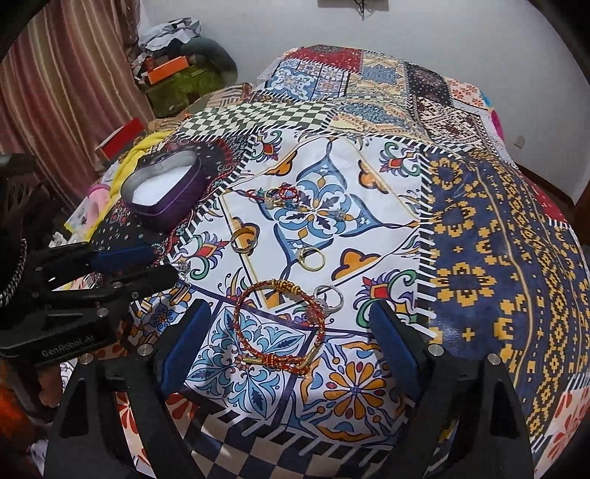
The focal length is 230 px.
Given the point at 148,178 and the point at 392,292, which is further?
the point at 148,178

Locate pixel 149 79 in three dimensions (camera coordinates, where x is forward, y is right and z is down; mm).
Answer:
(995, -911, -1085)

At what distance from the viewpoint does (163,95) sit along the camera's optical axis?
1.20 metres

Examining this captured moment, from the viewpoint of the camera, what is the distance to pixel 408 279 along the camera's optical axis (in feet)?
0.42

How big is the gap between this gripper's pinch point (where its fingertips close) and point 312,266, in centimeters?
4.4

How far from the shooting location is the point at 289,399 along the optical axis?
0.330 feet

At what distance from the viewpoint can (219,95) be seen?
36.41 inches

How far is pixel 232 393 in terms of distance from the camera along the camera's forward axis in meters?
0.11

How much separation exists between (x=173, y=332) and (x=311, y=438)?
8.4 cm

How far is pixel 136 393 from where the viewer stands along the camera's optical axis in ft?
0.15

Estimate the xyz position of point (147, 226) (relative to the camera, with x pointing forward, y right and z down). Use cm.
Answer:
(19.9, -14.1, -1.7)

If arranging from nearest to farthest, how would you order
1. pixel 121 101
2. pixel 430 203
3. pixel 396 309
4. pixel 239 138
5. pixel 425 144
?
pixel 396 309, pixel 430 203, pixel 425 144, pixel 239 138, pixel 121 101

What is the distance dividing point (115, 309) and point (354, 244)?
16.9cm

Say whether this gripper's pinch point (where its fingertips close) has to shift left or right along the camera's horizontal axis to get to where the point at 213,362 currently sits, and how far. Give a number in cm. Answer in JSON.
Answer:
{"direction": "left", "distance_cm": 4.7}

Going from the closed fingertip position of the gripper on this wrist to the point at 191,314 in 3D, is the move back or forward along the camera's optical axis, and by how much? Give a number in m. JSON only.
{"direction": "back", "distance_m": 0.035}

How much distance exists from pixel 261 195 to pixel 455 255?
6.81 inches

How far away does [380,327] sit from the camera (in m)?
0.10

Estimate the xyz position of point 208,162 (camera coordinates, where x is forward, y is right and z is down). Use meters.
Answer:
(0.266, -0.101, -0.104)

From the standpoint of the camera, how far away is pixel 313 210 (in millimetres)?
199

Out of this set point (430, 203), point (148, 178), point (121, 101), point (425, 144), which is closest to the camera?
point (430, 203)

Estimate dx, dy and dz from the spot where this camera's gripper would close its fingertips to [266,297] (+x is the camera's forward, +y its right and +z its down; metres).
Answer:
(0.023, -0.015, 0.000)

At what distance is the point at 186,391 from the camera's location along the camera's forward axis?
4.20 inches

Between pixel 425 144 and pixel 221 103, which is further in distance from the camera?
pixel 221 103

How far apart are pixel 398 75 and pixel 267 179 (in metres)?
0.60

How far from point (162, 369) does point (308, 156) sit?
214 mm

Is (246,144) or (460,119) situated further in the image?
(460,119)

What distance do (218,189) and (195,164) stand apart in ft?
0.12
